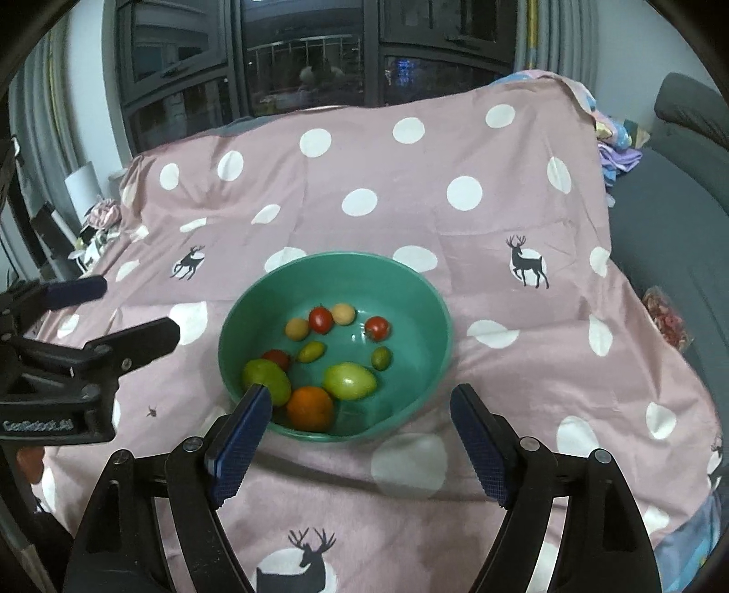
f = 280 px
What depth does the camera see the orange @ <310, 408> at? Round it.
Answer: about 0.22 meters
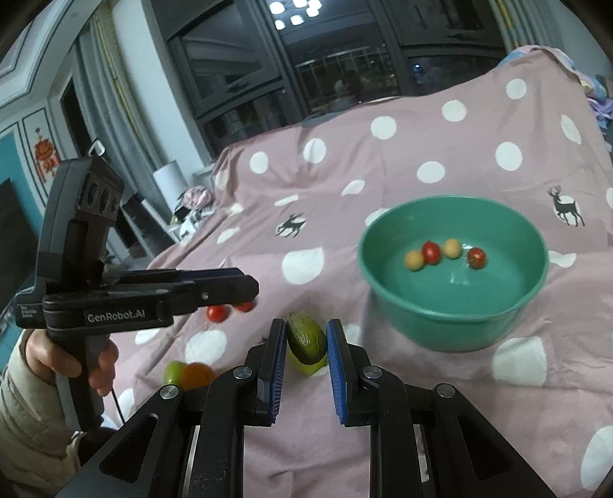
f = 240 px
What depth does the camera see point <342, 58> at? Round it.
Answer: about 0.98 meters
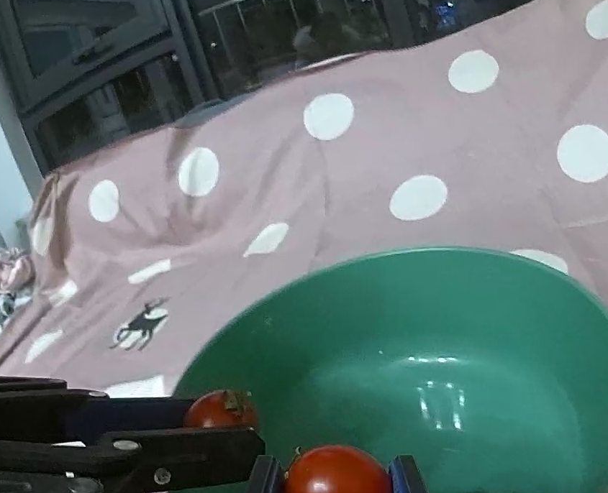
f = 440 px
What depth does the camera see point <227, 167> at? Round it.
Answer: about 0.63 meters
